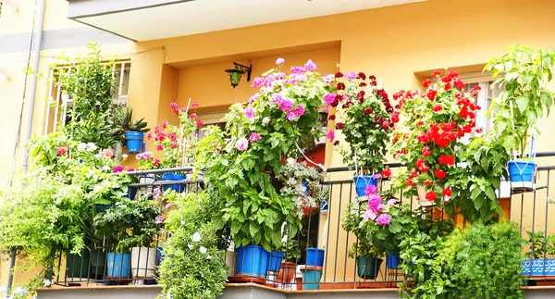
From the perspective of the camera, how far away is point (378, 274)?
1058cm

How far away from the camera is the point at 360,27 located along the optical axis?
1157 centimetres

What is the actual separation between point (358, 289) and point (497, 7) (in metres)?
3.47

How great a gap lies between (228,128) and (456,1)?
117 inches

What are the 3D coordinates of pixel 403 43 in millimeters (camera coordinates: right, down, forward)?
(1411, -1189, 11227)

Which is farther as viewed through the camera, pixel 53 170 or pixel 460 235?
pixel 53 170

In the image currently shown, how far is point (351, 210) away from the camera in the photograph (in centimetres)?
1004

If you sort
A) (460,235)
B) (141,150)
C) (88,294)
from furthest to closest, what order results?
(141,150)
(88,294)
(460,235)

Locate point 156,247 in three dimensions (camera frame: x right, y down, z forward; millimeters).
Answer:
(-1311, 1065, 10914)

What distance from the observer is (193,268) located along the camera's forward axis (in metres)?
9.48

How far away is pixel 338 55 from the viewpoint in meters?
12.1

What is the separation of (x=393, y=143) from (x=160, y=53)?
4628 millimetres

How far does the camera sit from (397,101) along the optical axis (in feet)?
35.8

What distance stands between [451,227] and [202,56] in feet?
16.0

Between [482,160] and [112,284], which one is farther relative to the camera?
[112,284]

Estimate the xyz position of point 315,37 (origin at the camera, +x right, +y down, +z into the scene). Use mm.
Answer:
(456, -1330, 11938)

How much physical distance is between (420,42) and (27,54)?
5855 millimetres

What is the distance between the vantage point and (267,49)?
40.5 feet

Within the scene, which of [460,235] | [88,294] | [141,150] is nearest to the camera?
[460,235]

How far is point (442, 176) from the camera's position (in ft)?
29.4

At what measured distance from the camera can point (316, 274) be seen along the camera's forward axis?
1040cm

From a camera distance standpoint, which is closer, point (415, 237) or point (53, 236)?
point (415, 237)

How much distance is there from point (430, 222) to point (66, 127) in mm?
5499
